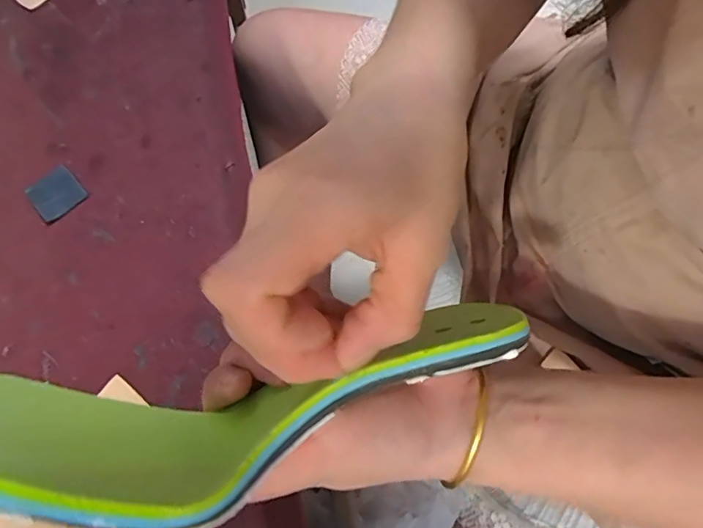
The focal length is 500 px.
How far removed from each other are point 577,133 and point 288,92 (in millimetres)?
314

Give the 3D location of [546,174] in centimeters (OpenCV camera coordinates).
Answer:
(13.0, -5.9, 33.6)

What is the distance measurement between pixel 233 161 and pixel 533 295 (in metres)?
0.234

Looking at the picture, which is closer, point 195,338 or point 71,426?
point 71,426

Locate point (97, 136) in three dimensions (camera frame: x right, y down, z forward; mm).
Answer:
(-180, -90, 357)

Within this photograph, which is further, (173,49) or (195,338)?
(173,49)

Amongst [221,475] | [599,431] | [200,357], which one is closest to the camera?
[221,475]

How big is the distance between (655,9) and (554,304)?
0.694ft

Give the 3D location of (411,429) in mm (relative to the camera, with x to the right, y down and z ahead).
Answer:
(24, 66, 201)

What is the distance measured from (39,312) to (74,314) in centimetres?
2.1

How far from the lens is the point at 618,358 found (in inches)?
12.15

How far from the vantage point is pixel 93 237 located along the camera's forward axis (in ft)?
1.075

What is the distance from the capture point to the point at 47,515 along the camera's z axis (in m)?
0.139

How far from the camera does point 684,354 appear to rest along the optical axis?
0.288 m

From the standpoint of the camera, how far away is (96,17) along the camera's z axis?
0.402 metres

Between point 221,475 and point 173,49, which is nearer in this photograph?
point 221,475

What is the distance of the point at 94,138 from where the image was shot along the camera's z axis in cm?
35.6

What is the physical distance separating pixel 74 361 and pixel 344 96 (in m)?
0.326

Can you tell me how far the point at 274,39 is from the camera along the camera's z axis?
522mm

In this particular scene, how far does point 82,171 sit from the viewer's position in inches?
13.56

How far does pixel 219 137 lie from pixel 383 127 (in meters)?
0.218

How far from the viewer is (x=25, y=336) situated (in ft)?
0.986

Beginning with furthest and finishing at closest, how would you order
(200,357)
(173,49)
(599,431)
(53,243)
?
(173,49) → (53,243) → (200,357) → (599,431)
